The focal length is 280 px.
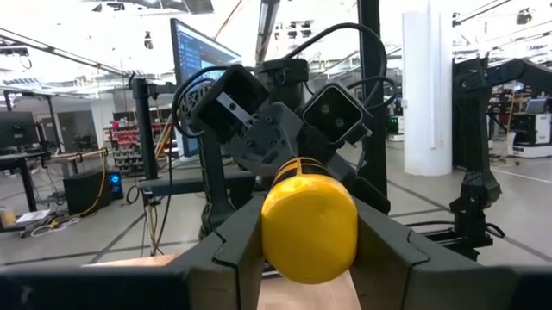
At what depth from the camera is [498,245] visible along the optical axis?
2249 mm

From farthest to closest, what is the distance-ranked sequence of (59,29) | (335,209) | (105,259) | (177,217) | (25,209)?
(59,29) → (25,209) → (177,217) → (105,259) → (335,209)

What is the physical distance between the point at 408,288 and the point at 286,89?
0.270 meters

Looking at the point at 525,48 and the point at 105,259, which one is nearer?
the point at 105,259

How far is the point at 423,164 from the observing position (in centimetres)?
406.8

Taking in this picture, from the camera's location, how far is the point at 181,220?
334.1 cm

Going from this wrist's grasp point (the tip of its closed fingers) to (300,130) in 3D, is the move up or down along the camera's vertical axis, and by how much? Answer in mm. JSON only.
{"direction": "up", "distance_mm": 43}

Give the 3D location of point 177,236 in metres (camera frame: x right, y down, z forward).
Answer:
(-1.067, 0.831, 2.934)

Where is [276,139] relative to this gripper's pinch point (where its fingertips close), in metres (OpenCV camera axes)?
(-0.012, -0.034, 0.109)

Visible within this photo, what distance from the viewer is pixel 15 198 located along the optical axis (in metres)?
4.167

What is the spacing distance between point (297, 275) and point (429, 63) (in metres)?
4.382

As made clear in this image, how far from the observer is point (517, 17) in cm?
458.4

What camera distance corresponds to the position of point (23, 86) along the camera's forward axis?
4638 millimetres

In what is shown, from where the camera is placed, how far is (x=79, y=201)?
13.398 ft

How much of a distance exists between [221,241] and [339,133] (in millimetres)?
206

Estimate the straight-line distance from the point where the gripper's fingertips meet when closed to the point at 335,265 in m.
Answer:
0.030

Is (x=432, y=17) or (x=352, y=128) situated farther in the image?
(x=432, y=17)

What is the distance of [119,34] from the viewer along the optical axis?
4.669 metres

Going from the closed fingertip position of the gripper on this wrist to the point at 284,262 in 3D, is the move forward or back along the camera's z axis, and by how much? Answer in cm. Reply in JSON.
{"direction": "back", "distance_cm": 2.4}

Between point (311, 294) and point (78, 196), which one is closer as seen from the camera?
point (311, 294)

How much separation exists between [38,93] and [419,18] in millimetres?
6005

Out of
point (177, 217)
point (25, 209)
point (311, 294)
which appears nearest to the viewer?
point (311, 294)

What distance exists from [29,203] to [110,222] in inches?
51.44

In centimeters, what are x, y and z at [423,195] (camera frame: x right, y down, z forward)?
(180.9, 48.1, 348.5)

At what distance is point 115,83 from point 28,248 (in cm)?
305.4

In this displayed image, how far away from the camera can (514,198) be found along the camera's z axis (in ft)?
10.550

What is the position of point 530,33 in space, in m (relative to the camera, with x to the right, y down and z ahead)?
(4.116, -2.034, 4.525)
